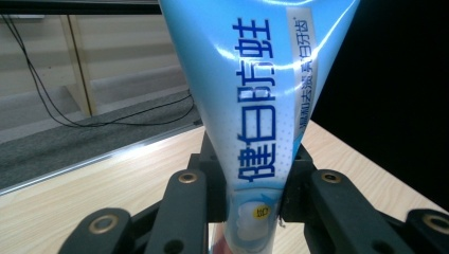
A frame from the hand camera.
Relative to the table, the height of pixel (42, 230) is 0.0 in.
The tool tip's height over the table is 9.6 in.
